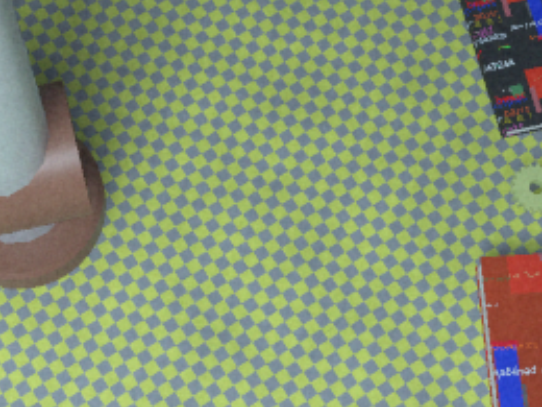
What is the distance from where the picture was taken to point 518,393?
117.9cm

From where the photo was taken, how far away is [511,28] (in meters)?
1.280

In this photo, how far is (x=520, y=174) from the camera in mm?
1249

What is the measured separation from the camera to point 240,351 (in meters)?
1.211

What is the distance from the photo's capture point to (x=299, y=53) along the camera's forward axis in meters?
1.287

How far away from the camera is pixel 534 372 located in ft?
3.884

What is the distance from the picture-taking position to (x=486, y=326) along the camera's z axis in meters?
1.210

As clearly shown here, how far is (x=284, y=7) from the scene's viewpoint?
1299 millimetres
